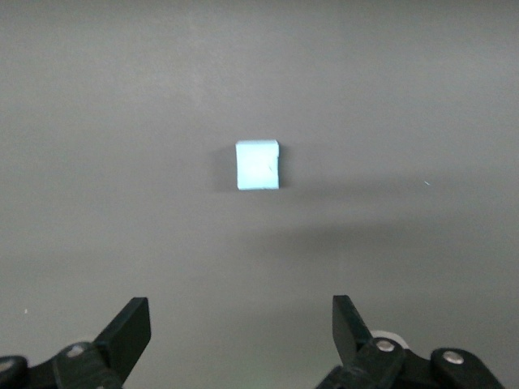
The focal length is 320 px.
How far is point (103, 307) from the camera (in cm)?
55.4
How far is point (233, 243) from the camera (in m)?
0.522
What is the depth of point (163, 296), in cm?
54.7
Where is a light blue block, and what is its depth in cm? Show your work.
Pixel: (256, 156)
Edges: (257, 140), (258, 189)
Apparent size = √((258 − 257)² + (189 − 140)²) = 49 px
Physical size ≈ 6.7 cm
Depth = focal length × physical size / apparent size = 320 × 6.7 / 49 = 43.8 cm
